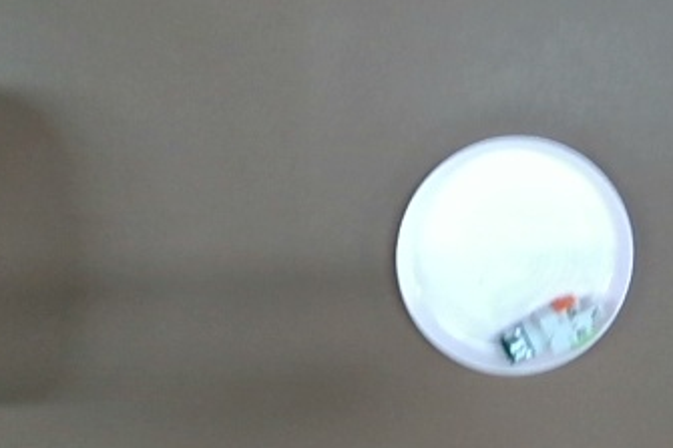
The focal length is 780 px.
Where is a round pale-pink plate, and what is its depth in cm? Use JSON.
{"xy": [505, 226], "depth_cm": 62.0}
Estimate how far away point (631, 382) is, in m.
0.640
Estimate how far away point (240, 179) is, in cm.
61.9
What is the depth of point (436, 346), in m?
0.620
